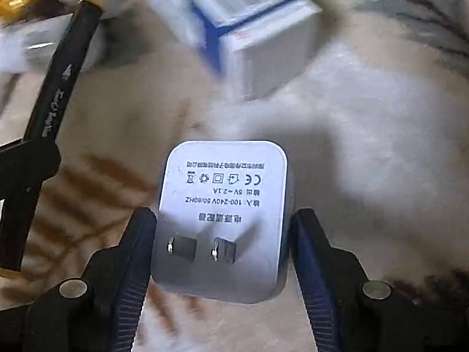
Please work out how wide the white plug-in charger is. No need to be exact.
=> Approximately 4 cm
